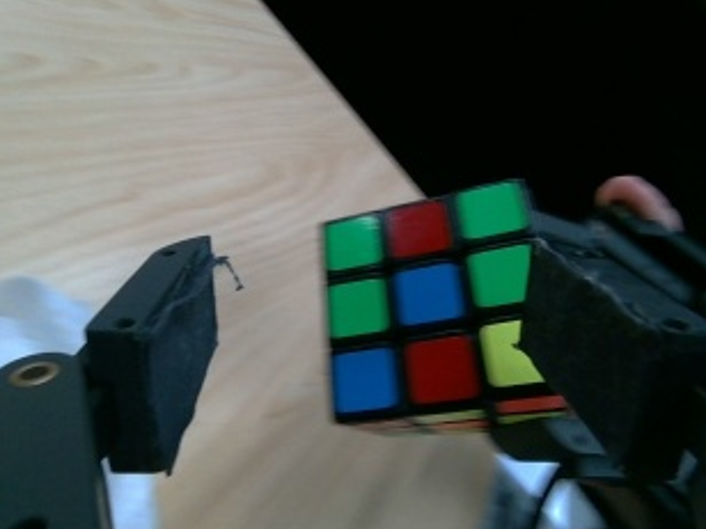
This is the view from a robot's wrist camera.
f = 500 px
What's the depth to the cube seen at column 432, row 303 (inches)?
5.7 in
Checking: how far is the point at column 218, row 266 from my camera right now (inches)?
10.3 in
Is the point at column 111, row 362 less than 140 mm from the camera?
yes
